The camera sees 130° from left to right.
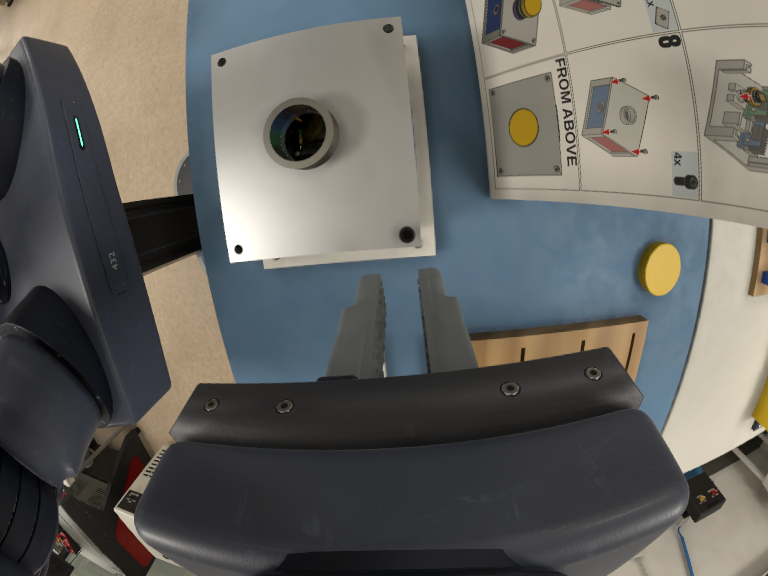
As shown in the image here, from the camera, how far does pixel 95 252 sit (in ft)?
0.735

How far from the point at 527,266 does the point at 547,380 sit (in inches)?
10.41

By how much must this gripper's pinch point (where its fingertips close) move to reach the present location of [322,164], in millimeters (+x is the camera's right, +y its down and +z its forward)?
(-46, -76, 31)

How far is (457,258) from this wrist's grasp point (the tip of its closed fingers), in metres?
0.160

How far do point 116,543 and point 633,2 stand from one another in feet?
8.193

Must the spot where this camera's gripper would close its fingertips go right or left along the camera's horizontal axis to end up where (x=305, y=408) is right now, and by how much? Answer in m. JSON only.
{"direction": "left", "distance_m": 0.026}

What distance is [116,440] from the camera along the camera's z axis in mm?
1673

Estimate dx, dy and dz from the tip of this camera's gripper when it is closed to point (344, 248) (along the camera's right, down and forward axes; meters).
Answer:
(-0.033, -0.025, 0.046)

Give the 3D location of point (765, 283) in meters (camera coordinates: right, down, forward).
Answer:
(0.554, -0.007, 0.263)

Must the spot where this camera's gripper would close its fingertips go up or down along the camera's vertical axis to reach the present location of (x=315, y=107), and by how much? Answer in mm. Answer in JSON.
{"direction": "up", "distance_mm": 101}

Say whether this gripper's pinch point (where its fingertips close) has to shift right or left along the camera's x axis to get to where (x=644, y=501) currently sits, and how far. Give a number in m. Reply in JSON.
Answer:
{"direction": "right", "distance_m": 0.034}

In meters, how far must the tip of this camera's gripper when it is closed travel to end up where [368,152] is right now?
0.088

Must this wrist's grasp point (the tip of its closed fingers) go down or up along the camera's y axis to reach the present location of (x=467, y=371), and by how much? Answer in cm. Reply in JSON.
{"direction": "down", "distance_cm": 1.9}

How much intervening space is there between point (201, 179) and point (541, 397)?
349 millimetres

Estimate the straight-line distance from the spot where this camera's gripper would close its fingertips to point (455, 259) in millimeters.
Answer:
160

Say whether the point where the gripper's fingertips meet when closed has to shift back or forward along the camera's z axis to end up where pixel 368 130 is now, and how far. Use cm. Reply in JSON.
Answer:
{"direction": "forward", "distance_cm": 2.4}

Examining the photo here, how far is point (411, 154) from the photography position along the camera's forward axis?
19.0 cm

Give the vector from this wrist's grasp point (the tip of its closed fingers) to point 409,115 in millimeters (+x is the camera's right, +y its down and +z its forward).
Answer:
(7, -103, 19)

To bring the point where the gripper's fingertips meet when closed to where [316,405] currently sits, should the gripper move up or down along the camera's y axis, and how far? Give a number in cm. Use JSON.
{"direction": "down", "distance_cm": 2.6}

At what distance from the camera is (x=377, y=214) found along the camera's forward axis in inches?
7.97
